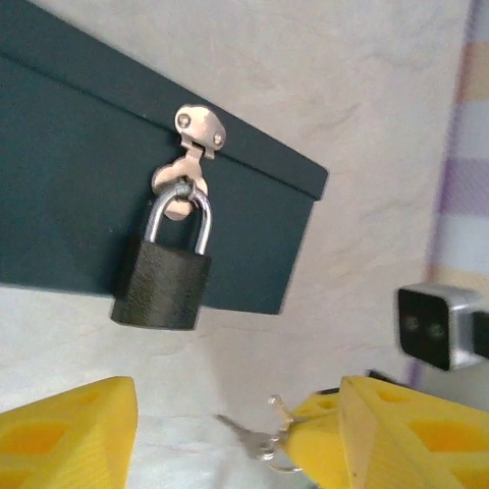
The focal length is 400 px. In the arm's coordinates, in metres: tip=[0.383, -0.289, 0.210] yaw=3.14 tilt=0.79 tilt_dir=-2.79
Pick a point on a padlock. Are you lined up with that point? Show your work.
Padlock: pixel (162, 284)
Going straight down, the gripper lands at: (126, 330)
Offset right in the picture ≈ 0.013 m
Offset up in the picture ≈ 0.014 m
Picture right, in the arm's axes = (cos(yaw), sin(yaw)) = (cos(3.14), sin(3.14)) = (-1.000, 0.002)
Picture up, in the arm's axes = (-sin(yaw), cos(yaw)) = (-0.002, -1.000)
Move = offset right × picture right + offset up × picture up = 0.013 × (-1.000, 0.002) + 0.014 × (-0.002, -1.000) = (-0.013, -0.014) m
New position = tip + move = (0.383, -0.289) + (-0.013, -0.014) = (0.370, -0.303) m
Distance to move = √((-0.013)² + (-0.014)²) = 0.019 m
Lined up (within 0.02 m)? 0.019 < 0.02, so yes
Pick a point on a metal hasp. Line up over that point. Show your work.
Metal hasp: pixel (203, 132)
Going straight down, the gripper lands at: (126, 330)
Offset right in the picture ≈ 0.035 m
Offset up in the picture ≈ 0.064 m
Picture right, in the arm's axes = (cos(yaw), sin(yaw)) = (cos(3.14), sin(3.14)) = (-1.000, 0.002)
Picture up, in the arm's axes = (-sin(yaw), cos(yaw)) = (-0.002, -1.000)
Move = offset right × picture right + offset up × picture up = 0.035 × (-1.000, 0.002) + 0.064 × (-0.002, -1.000) = (-0.035, -0.064) m
New position = tip + move = (0.383, -0.289) + (-0.035, -0.064) = (0.348, -0.353) m
Distance to move = √((-0.035)² + (-0.064)²) = 0.073 m
Lined up to begin with (within 0.02 m)? 0.073 ≥ 0.02, so no
